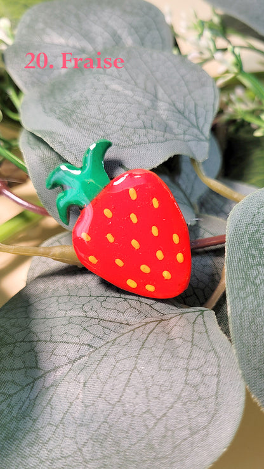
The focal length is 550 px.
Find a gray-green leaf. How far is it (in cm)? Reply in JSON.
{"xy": [126, 110], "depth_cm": 11.8}
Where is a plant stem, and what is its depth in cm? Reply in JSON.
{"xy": [216, 184], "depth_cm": 12.2}
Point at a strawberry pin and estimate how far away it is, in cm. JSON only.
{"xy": [125, 226], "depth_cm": 10.7}
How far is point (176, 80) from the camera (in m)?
0.13
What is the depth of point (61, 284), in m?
0.12
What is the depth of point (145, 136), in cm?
11.6
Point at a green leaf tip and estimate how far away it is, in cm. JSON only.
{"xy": [80, 179], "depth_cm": 10.8}
